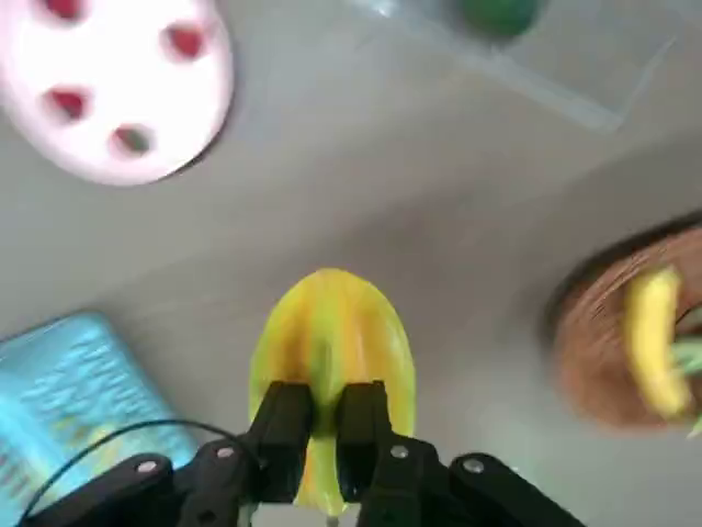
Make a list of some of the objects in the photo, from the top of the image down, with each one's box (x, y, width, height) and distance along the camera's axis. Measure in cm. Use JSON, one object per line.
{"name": "pink plate", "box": [0, 0, 235, 186], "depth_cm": 39.3}
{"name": "clear plastic container", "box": [351, 0, 329, 130], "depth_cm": 40.3}
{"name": "brown woven basket", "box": [554, 224, 148, 204], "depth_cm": 52.2}
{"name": "yellow banana", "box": [625, 268, 67, 150], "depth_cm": 43.7}
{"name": "blue plastic basket", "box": [0, 314, 195, 212], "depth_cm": 40.4}

